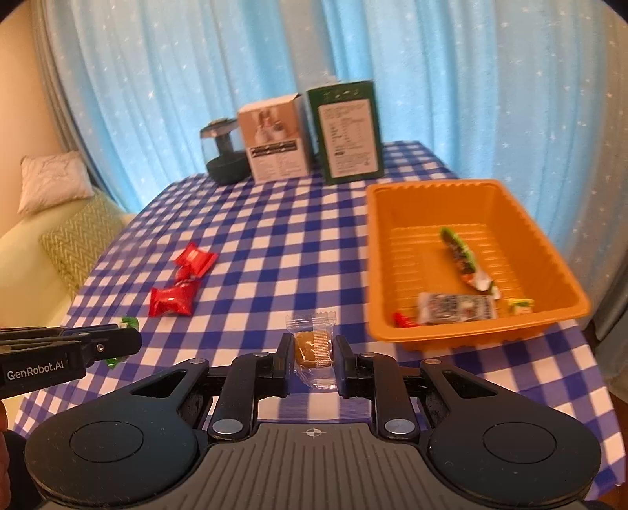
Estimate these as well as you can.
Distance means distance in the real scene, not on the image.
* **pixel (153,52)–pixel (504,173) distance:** 130 centimeters
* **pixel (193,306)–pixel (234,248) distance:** 13 centimeters
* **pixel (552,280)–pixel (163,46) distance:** 125 centimeters
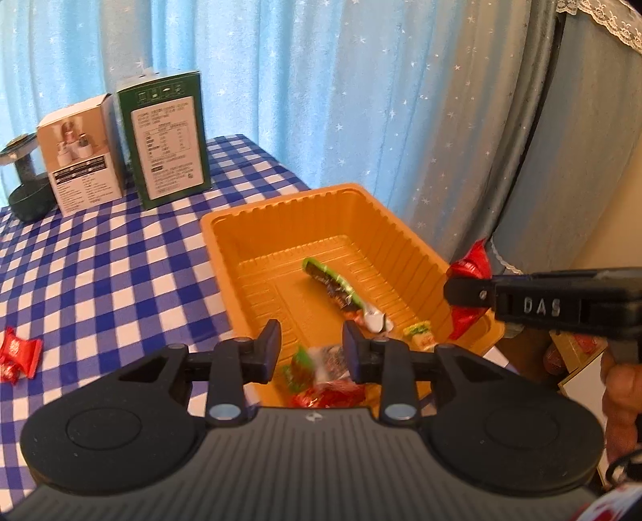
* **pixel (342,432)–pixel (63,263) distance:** 47 centimeters
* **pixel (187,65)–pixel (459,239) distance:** 118 centimeters
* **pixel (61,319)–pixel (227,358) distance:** 34 centimeters
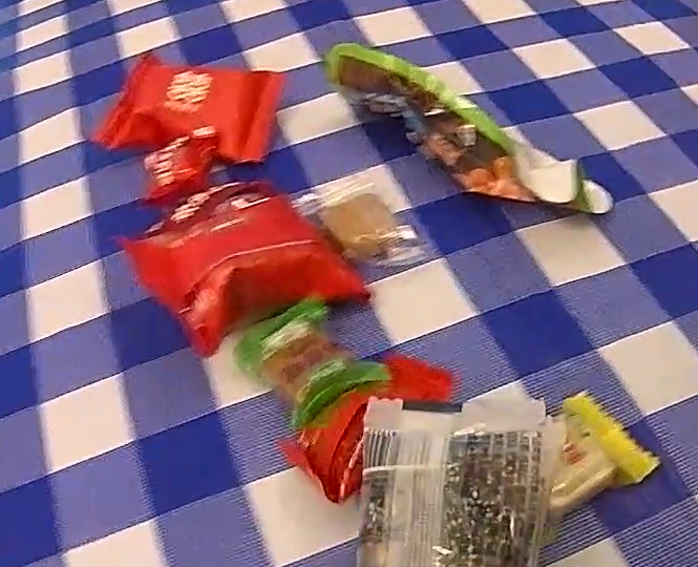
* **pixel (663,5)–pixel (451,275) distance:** 22 centimeters
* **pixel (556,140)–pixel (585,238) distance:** 6 centimeters
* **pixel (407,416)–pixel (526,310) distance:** 9 centimeters
